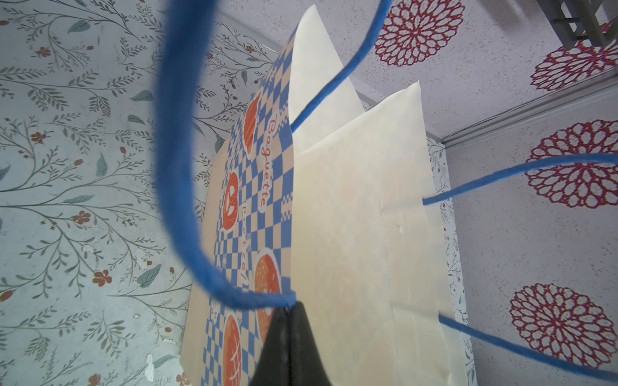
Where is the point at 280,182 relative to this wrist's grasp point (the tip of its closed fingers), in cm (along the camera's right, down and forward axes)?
(-0.5, -5.5, 2.0)

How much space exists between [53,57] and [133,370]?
40.2cm

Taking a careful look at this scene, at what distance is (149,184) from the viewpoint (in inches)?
12.50

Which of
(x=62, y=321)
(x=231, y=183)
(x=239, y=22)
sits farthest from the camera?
(x=239, y=22)

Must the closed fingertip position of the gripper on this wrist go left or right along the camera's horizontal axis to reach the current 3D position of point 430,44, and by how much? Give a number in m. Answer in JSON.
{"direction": "right", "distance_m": 0.325}

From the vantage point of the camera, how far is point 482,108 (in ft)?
2.190

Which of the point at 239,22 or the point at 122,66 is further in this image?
the point at 239,22

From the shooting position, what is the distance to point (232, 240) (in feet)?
0.540

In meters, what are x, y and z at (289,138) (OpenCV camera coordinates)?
(-0.001, -0.026, 0.111)

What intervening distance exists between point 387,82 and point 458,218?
0.517 m

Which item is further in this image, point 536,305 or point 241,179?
point 536,305

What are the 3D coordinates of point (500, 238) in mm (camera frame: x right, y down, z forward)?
(637, 133, 654)

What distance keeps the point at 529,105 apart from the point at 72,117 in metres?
1.050

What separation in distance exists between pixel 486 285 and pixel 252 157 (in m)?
0.856

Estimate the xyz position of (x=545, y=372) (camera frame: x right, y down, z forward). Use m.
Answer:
(0.633, 0.419, 0.537)

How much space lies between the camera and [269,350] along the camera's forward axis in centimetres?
6.3

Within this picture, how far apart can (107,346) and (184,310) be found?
8.7cm

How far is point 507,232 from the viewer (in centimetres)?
64.2

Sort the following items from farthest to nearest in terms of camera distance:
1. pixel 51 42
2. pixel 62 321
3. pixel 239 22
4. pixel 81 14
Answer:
pixel 239 22 → pixel 81 14 → pixel 51 42 → pixel 62 321

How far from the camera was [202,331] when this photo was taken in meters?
0.205

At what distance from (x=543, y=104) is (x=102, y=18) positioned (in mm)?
1033

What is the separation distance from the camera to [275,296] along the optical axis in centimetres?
10.1

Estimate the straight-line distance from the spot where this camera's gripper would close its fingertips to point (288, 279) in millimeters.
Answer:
15

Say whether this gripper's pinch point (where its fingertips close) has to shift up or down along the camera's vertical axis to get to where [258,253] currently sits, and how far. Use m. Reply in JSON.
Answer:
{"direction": "up", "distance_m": 0.018}

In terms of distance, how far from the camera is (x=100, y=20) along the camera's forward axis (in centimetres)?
33.1

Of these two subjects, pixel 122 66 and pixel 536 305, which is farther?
pixel 536 305

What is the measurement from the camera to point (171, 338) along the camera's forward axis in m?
0.293
